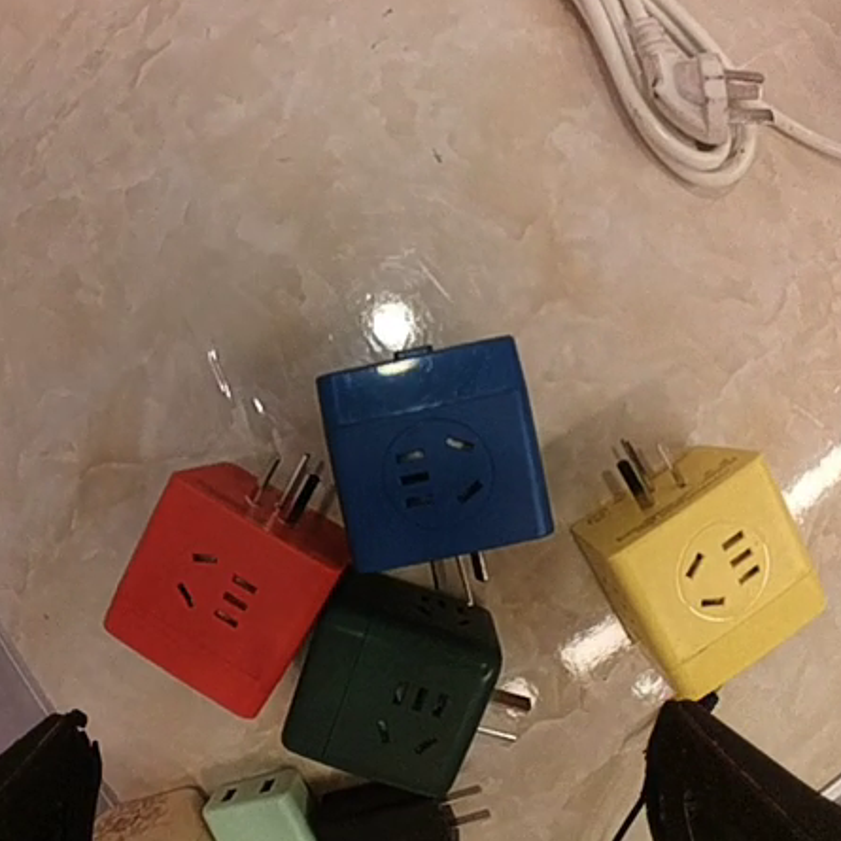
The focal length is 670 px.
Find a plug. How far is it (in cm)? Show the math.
Location: (235, 567)
Edges: (152, 518), (319, 611)
Size in the image = √((319 - 152)² + (611 - 518)²) = 191 px
True size ≈ 5.8 cm
Depth = focal length × true size / size in the image = 670 × 5.8 / 191 = 20.3 cm
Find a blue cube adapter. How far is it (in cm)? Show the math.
Location: (431, 441)
Edges: (413, 349), (455, 557)
Size in the image = √((455 - 413)² + (557 - 349)²) = 212 px
True size ≈ 6.0 cm
Depth = focal length × true size / size in the image = 670 × 6.0 / 212 = 19.0 cm
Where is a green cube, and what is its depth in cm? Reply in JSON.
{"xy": [403, 662], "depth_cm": 18.8}
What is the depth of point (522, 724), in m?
0.240
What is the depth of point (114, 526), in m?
0.259
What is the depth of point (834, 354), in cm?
22.5
